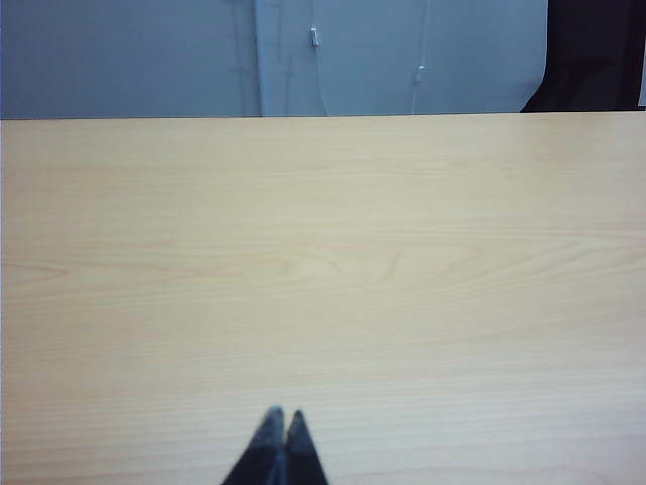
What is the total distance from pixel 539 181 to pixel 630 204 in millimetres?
93

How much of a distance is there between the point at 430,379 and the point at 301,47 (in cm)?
183.3

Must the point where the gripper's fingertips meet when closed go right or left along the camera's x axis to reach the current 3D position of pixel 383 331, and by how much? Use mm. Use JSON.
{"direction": "right", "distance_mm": 45}

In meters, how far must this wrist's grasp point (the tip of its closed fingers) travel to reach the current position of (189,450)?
0.18

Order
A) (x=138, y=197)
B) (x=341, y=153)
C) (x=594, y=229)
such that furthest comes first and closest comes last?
(x=341, y=153)
(x=138, y=197)
(x=594, y=229)

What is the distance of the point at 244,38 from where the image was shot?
1838 millimetres

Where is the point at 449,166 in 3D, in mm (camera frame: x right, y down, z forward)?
(144, -95, 561)

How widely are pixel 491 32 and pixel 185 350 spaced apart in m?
2.01

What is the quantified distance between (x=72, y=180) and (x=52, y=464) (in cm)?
36.2

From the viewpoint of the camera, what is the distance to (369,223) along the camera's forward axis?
0.44 meters

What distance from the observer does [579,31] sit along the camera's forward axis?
144.0 centimetres

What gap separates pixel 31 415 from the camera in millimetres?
258

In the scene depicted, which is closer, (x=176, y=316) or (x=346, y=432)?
(x=346, y=432)

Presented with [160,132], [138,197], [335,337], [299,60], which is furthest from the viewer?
[299,60]

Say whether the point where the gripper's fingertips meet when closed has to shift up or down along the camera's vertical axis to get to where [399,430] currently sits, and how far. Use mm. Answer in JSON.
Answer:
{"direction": "down", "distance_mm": 65}

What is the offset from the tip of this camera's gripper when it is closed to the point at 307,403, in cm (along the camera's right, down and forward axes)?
(-0.5, 5.5, 17.3)

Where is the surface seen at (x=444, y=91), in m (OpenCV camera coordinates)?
(0.498, -0.671, 2.027)

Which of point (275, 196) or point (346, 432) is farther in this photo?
point (275, 196)

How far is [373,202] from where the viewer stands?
478 mm

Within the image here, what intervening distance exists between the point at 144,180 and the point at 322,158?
210 millimetres

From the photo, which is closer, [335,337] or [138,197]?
[335,337]

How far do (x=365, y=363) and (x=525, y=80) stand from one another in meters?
2.08

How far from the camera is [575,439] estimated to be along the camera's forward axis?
0.25 metres

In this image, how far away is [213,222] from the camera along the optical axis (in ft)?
1.44

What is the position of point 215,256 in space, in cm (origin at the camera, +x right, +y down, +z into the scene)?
(-9.9, 1.1, 39.2)

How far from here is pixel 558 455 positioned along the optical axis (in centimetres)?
24.3

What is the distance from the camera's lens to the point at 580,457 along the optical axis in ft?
0.79
